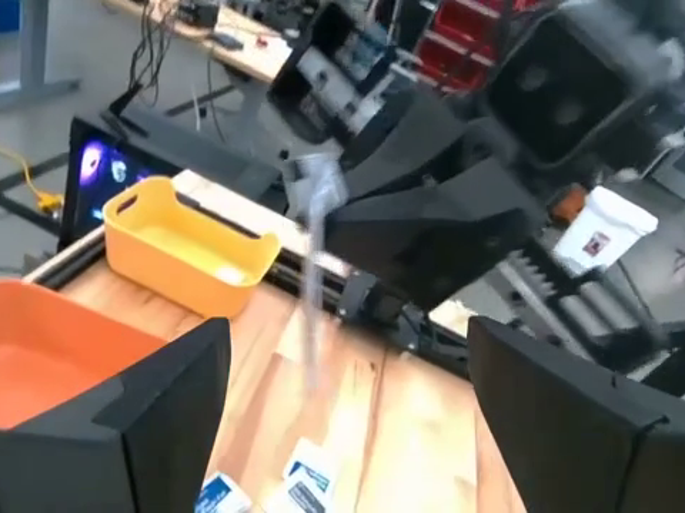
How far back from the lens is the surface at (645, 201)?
Around 4.93 meters.
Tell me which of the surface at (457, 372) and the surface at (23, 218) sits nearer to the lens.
The surface at (457, 372).
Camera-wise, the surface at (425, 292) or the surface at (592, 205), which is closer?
The surface at (425, 292).
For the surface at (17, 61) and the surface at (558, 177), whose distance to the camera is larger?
The surface at (17, 61).
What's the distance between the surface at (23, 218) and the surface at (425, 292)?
Around 1.99 meters.
